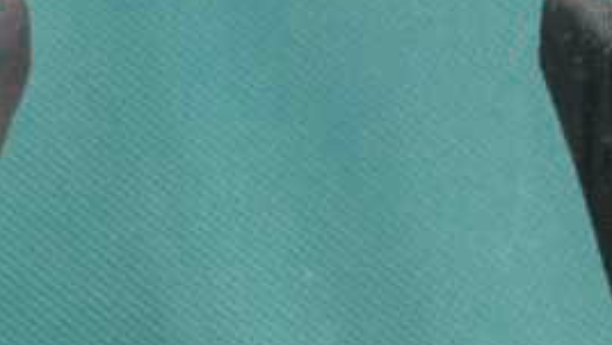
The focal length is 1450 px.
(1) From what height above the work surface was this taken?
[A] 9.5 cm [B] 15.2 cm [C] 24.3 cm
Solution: C
